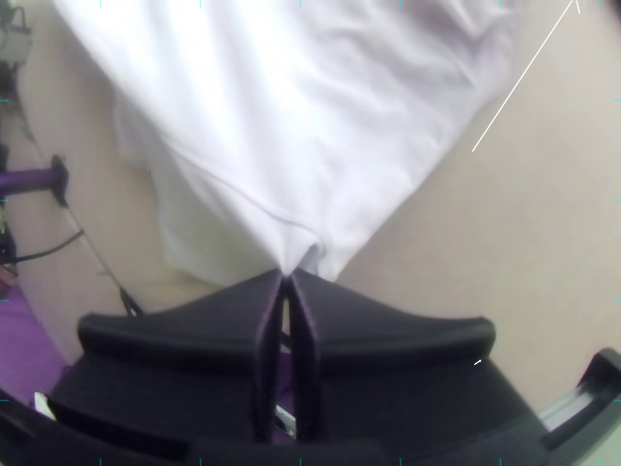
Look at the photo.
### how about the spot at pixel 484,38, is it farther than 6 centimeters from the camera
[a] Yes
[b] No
a

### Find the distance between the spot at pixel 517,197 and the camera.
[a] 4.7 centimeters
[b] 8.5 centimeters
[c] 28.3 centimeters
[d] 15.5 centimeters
d

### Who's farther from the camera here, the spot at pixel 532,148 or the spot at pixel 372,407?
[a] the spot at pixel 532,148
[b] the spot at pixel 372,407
a

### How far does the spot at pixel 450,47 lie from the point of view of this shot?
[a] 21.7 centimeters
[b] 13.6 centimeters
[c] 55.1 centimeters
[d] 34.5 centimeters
b

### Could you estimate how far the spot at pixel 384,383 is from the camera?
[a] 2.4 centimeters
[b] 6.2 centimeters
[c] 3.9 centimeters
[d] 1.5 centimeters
c

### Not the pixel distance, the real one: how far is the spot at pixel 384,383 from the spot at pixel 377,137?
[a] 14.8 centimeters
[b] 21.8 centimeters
a

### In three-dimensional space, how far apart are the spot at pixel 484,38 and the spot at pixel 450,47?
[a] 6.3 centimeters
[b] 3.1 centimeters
b

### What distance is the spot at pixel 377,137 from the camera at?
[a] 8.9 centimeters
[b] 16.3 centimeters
b

